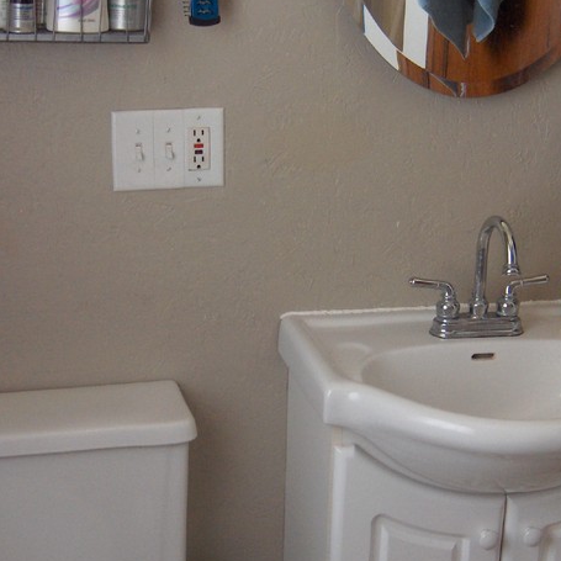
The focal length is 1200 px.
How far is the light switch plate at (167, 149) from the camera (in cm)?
180.4
